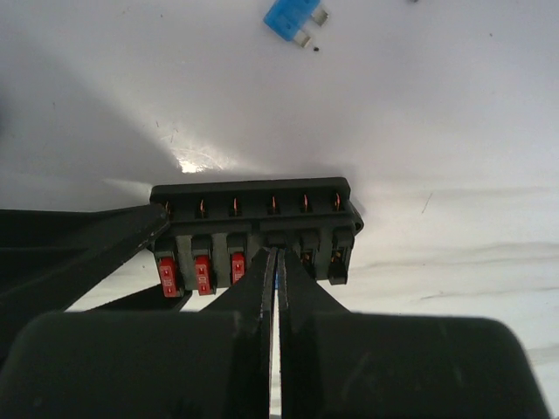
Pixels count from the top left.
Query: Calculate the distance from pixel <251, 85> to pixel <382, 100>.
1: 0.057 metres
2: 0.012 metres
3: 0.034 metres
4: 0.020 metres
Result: 1
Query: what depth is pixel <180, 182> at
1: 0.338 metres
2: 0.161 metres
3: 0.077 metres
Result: 2
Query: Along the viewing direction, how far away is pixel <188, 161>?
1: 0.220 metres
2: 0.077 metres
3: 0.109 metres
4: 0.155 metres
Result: 4
